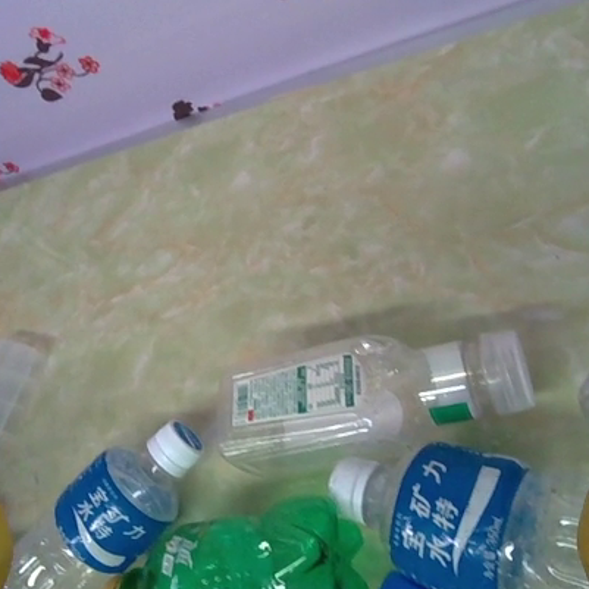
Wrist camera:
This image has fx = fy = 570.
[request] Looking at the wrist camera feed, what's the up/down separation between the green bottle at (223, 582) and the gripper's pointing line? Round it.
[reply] You need 6 inches down.
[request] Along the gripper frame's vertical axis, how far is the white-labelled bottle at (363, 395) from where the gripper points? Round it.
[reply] The gripper's vertical error to the white-labelled bottle at (363, 395), expressed in its own frame, is 4 inches down.
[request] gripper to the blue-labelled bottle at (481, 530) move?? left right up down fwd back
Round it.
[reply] 3 inches right, 4 inches down and 4 inches forward, gripper frame.
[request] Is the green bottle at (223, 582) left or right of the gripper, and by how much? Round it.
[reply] 1 inch left.
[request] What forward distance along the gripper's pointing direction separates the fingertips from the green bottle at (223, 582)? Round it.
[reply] Around 5 inches to go.
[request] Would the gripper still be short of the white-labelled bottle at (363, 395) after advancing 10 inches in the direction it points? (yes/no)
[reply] No
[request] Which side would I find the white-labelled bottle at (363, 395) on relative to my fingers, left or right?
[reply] right
